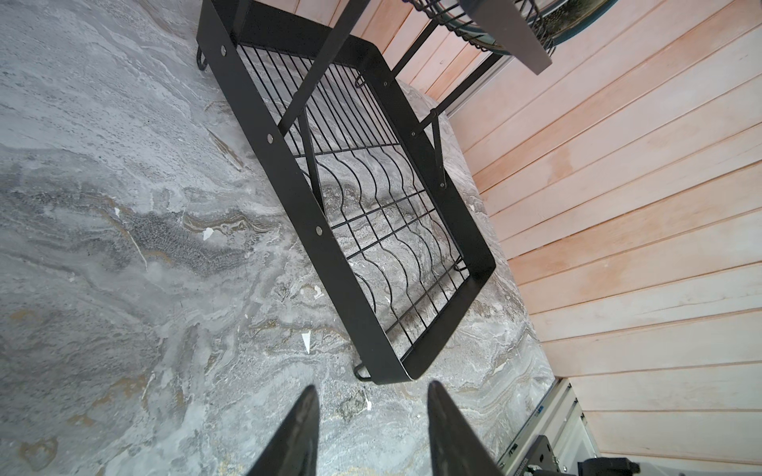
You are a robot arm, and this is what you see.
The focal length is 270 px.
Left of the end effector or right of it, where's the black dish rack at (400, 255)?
right
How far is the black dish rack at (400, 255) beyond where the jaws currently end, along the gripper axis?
0.288 metres
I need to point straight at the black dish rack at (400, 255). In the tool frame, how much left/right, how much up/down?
right by 0.045 metres / down by 0.103 metres
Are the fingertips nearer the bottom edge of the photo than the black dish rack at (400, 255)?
yes
